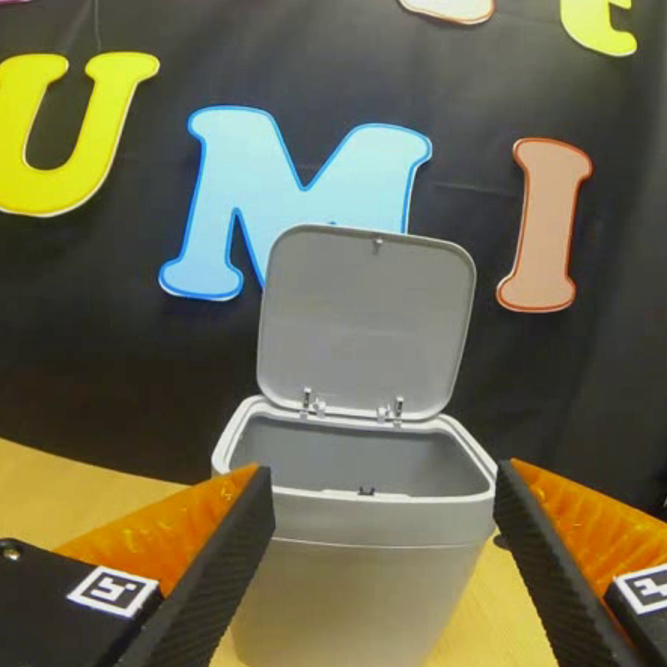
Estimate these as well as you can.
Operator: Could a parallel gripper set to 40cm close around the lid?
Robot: Yes.
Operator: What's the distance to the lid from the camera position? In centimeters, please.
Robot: Depth: 44.7cm.
